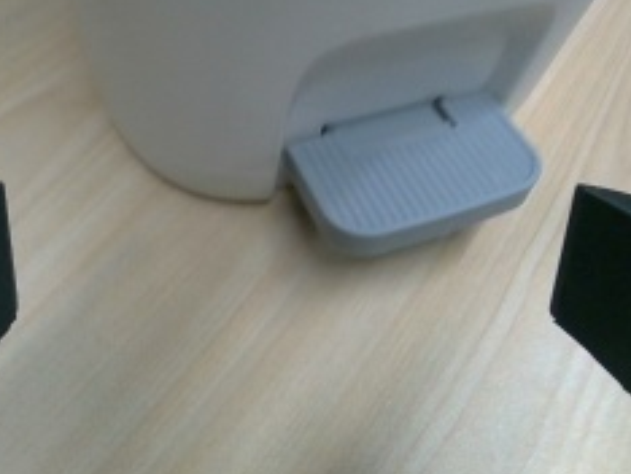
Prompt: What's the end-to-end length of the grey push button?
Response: About 6.8 cm

